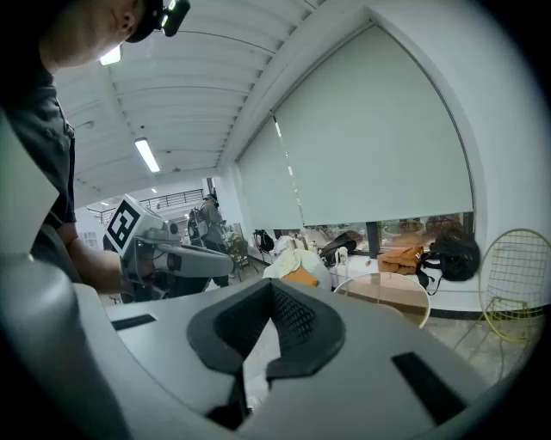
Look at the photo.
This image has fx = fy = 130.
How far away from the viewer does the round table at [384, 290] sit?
73 centimetres
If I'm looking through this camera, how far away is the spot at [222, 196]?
407 centimetres
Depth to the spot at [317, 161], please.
137 centimetres
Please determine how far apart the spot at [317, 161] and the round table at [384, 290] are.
139 centimetres
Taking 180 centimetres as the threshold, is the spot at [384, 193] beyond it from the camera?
No
